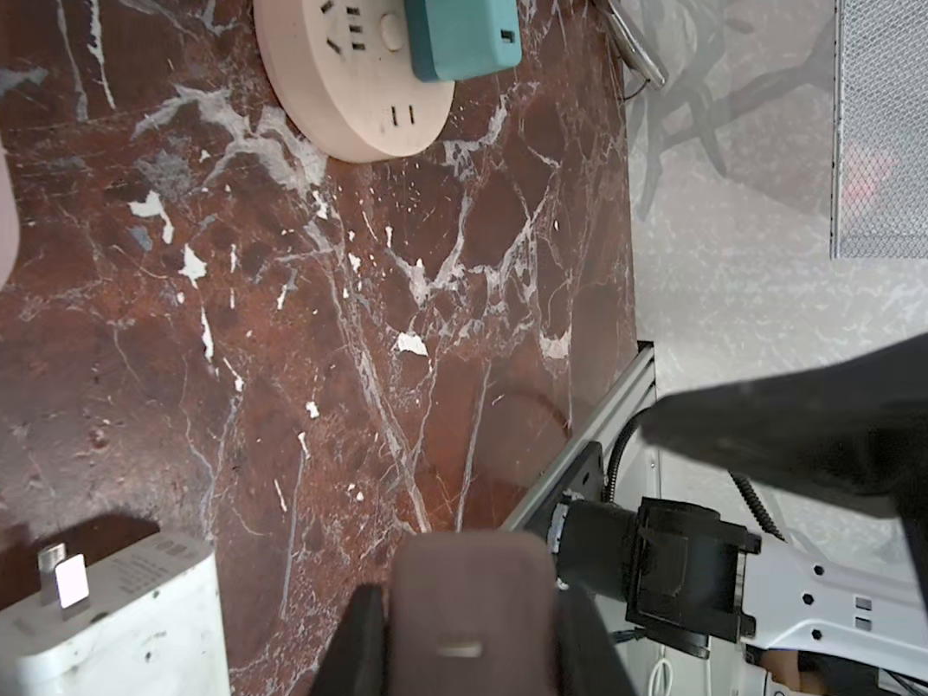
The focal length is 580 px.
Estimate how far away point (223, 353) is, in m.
0.22
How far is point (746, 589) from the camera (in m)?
0.38
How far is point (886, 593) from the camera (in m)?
0.35
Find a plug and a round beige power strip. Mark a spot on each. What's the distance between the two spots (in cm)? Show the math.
Plug: pixel (460, 3), depth ≈ 24.9 cm
Round beige power strip: pixel (332, 33), depth ≈ 22.9 cm
Difference across the image ≈ 5.3 cm
Depth difference = 24.9 − 22.9 = 2.0 cm
Total distance = √(difference across the image² + depth difference²) = √(5.3² + 2.0²) = 5.7 cm
